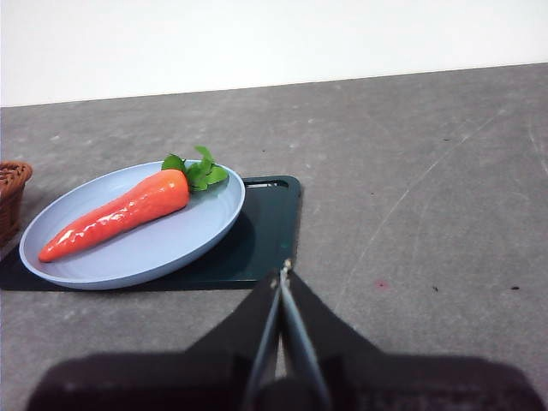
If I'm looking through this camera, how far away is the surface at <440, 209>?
The surface at <440, 209> sits about 352 millimeters away.
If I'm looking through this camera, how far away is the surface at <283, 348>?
The surface at <283, 348> sits about 118 millimeters away.
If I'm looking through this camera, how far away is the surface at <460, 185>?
The surface at <460, 185> sits about 378 millimeters away.
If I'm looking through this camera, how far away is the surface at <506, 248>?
The surface at <506, 248> sits about 299 millimeters away.
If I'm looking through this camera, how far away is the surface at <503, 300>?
The surface at <503, 300> sits about 260 millimeters away.
